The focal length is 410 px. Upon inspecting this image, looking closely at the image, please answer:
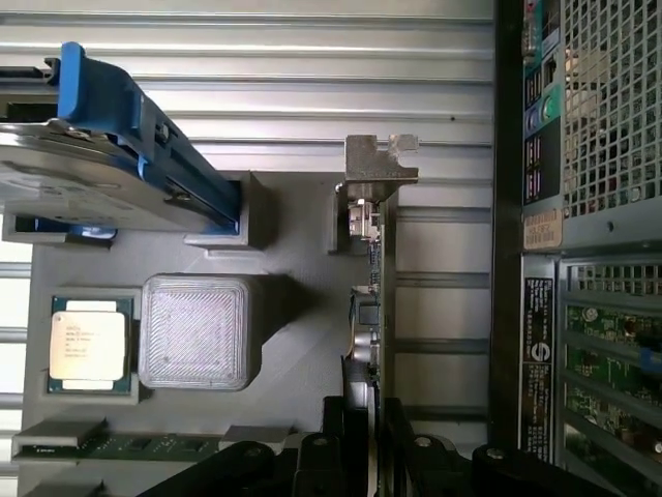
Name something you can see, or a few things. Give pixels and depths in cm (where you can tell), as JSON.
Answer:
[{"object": "grey holder tray", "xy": [300, 228], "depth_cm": 24.4}, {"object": "gpu", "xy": [379, 285]}]

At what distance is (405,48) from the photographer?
0.25 metres

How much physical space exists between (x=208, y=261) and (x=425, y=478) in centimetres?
18.9

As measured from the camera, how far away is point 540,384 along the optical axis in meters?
0.22

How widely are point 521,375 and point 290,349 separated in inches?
5.11

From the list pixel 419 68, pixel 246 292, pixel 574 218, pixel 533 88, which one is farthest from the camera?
pixel 419 68

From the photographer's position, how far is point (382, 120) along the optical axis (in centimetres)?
25.2

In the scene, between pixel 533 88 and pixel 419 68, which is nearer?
pixel 533 88

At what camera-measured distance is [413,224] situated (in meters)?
0.25

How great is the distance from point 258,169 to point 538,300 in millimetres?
179

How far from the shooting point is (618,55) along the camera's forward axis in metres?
0.15

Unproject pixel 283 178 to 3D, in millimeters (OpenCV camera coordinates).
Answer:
(-28, -45, 247)

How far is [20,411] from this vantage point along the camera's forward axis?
24.4 centimetres

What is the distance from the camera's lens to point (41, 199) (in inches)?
6.27

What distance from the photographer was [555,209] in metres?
0.19

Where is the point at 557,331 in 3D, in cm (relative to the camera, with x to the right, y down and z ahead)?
(12.4, 4.3, 22.0)

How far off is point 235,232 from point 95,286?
103mm

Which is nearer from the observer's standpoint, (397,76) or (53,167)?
(53,167)
